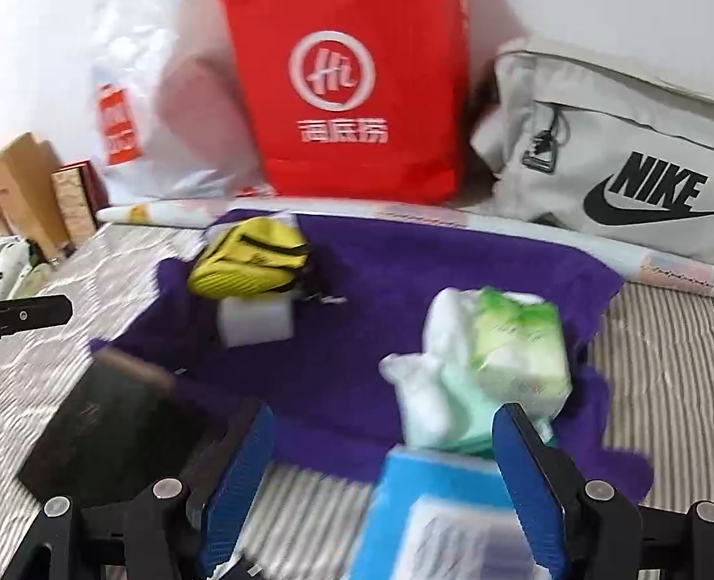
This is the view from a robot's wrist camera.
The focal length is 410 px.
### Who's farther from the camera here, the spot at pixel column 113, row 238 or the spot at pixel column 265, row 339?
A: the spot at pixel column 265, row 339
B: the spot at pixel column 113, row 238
B

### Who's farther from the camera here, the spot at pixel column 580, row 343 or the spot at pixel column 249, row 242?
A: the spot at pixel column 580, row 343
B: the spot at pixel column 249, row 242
B

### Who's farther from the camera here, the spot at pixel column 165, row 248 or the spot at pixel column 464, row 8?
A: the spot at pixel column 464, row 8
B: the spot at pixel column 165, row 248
B

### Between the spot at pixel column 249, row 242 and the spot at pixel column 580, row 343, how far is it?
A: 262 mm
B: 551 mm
A

